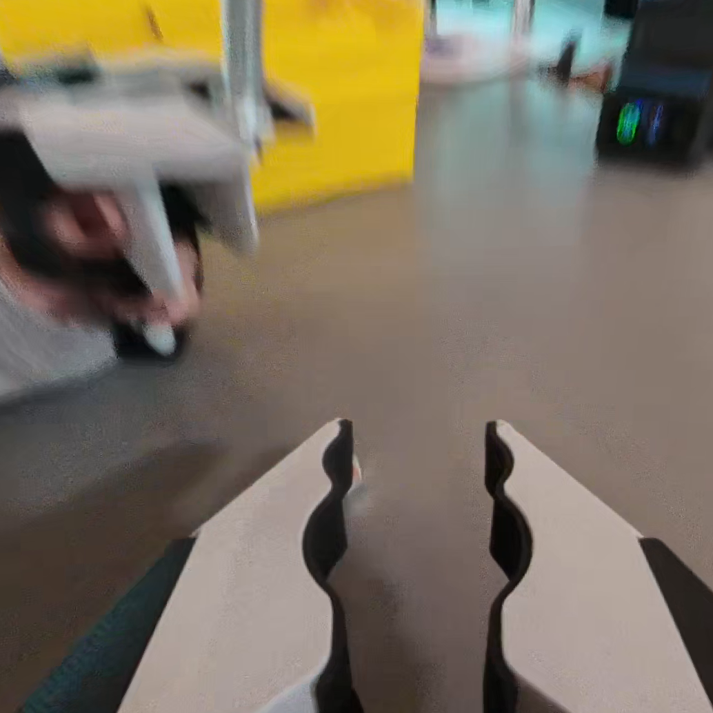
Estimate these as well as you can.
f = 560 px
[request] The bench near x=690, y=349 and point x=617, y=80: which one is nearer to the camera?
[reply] The bench near x=690, y=349.
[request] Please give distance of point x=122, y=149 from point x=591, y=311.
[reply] About 218 millimeters.
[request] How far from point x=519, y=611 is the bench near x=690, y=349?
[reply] About 229 millimeters.
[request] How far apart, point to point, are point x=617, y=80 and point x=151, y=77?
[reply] About 323 millimeters.
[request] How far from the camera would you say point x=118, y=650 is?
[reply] About 72 millimeters.
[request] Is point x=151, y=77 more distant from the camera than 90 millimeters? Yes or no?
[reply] Yes.
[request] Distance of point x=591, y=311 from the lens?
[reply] About 285 millimeters.
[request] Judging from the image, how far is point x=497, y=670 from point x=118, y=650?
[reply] About 51 millimeters.
